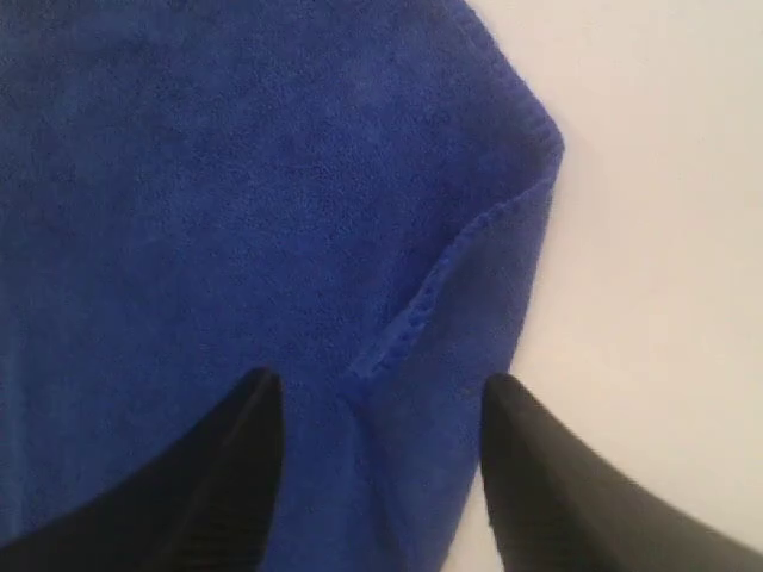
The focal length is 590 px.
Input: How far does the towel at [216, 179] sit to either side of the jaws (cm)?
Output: 5.5 cm left.
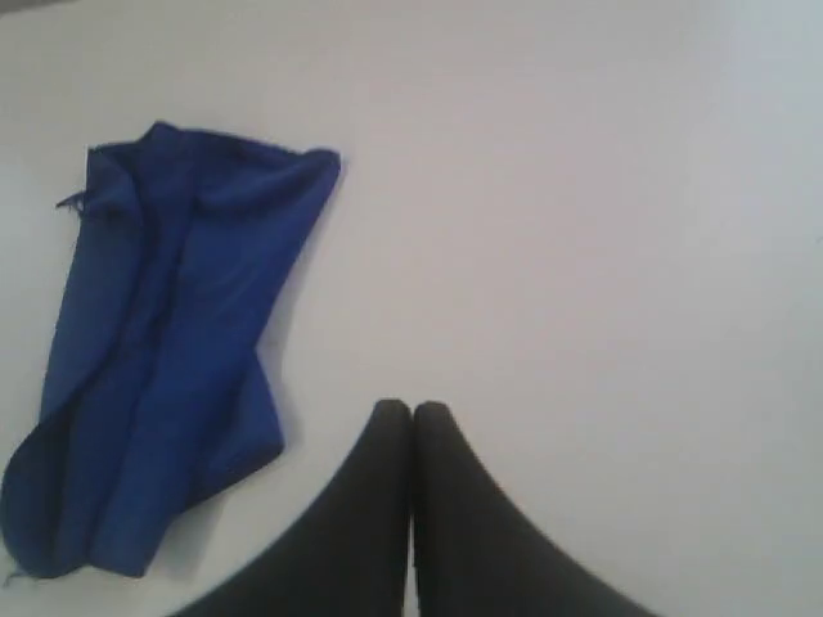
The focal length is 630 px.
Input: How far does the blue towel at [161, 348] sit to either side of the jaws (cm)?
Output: 14.9 cm left.
